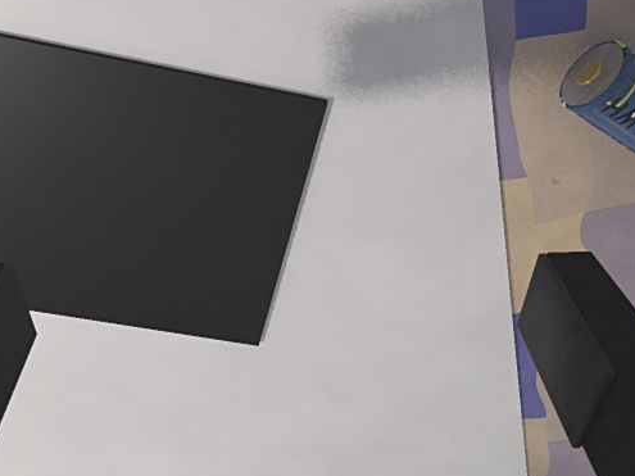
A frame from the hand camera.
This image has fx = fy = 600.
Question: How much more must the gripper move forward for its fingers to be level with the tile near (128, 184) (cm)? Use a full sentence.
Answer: For the fingertips to be even with the tile near (128, 184), the arm must advance 7.6 cm.

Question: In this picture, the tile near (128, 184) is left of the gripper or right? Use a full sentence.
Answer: To center on the tile near (128, 184), the arm must translate left.

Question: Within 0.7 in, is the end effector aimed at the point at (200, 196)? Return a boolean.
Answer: false

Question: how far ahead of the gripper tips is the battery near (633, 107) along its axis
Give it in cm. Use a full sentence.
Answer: Only counting the approach direction, the battery near (633, 107) is forward of the fingertip plane by 5.4 cm.

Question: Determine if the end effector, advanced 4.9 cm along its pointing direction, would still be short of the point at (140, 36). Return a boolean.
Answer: true

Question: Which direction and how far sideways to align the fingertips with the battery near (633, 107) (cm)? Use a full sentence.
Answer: In the left-right direction, the battery near (633, 107) is displaced from the claw by 9.3 cm right.

